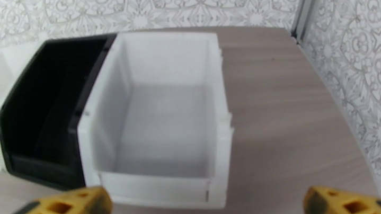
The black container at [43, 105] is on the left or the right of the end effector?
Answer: left
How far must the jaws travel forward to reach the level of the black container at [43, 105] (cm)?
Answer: about 13.9 cm
